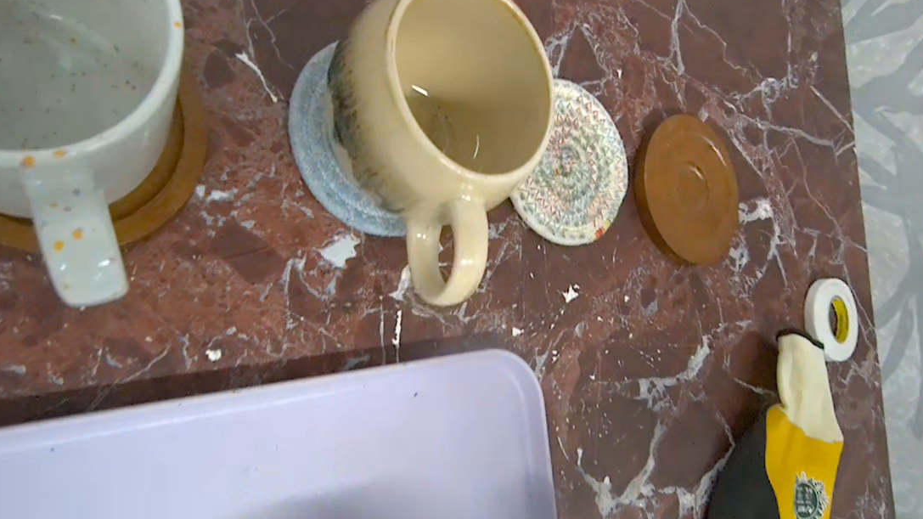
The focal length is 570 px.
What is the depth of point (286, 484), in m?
0.28
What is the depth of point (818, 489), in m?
0.47
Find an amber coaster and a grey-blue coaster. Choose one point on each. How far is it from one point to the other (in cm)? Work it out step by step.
Amber coaster: pixel (687, 194), depth ≈ 44.6 cm
Grey-blue coaster: pixel (307, 137), depth ≈ 29.6 cm
Offset in the image plane ≈ 24.7 cm
Depth offset = 44.6 - 29.6 = 15.0 cm
Total distance = √(offset in the image plane² + depth offset²) = √(24.7² + 15.0²) = 28.9 cm
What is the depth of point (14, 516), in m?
0.22
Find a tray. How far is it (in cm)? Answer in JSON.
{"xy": [358, 494], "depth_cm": 29.7}
